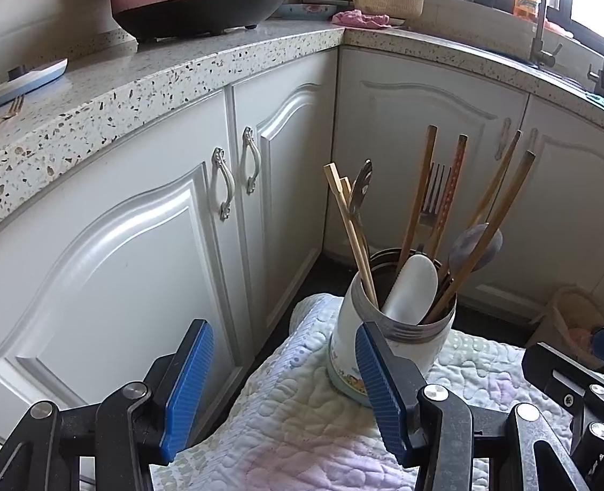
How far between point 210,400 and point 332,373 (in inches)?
16.19

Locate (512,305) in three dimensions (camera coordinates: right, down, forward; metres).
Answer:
(0.681, 0.188, 0.892)

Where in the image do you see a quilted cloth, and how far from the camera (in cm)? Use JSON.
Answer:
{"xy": [287, 463], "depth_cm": 24.3}

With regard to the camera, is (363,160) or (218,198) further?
(363,160)

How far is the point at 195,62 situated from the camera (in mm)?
270

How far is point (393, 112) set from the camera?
727 millimetres

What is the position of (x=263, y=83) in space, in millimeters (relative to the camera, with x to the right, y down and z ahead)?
(-53, -235, 435)

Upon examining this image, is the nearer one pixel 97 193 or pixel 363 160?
pixel 97 193

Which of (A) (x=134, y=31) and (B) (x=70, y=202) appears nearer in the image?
(B) (x=70, y=202)

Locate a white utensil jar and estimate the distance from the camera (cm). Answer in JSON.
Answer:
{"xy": [416, 348], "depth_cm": 22.5}

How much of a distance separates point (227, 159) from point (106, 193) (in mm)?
197

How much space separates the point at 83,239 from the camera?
0.241 m

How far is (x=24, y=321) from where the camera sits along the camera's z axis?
19.4 cm

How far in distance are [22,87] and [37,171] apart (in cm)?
24.3

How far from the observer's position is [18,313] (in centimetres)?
18.7

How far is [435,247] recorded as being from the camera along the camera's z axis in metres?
0.258

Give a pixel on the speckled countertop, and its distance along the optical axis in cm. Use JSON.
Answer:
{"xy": [100, 105], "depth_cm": 19.4}

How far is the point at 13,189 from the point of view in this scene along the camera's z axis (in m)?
0.147

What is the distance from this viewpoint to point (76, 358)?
256mm

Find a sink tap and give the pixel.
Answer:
(539,8)

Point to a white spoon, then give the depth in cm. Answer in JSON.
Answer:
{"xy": [413, 284], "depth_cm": 23.0}

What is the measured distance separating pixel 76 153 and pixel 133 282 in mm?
168
